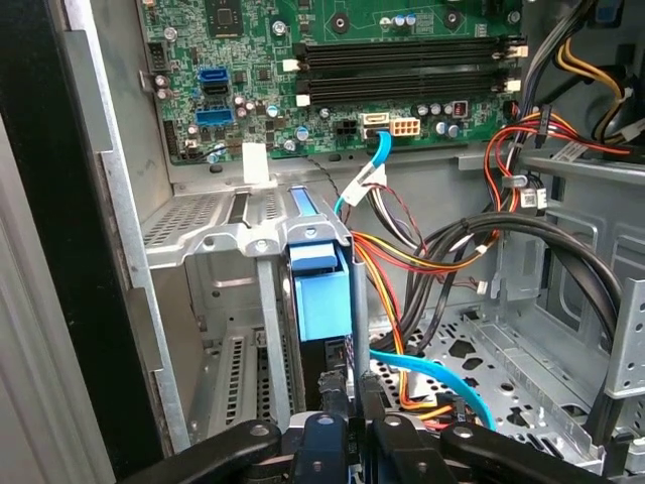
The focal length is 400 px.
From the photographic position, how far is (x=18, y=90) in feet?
0.346

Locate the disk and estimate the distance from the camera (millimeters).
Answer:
(320,292), 155 millimeters

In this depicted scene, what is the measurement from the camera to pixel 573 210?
246 mm

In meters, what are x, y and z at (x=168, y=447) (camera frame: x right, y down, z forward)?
(-0.059, 0.077, 0.152)

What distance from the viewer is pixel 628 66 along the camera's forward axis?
0.988 feet

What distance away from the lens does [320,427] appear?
112 millimetres

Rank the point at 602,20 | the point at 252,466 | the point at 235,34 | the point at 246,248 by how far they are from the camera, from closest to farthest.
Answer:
the point at 252,466
the point at 246,248
the point at 235,34
the point at 602,20

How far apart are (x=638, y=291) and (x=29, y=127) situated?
0.232 meters

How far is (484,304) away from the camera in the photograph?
1.158 feet

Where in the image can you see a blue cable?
(443, 379)

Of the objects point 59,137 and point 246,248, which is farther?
point 246,248

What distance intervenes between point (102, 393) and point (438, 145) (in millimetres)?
262

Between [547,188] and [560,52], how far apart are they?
0.292 feet

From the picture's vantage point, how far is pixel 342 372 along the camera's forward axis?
169 mm

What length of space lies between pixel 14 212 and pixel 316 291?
25.2 cm

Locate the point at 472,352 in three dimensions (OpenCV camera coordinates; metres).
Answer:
(0.115, 0.081, 0.304)

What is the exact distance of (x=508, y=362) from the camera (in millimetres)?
278

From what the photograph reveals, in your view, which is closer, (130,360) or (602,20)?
(130,360)

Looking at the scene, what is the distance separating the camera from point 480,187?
0.320 m
